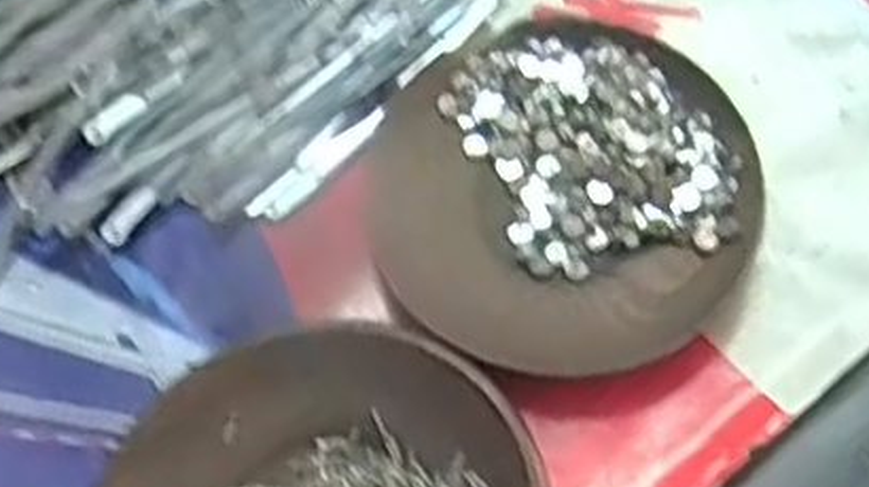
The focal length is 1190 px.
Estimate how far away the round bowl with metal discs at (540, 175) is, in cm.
35.7
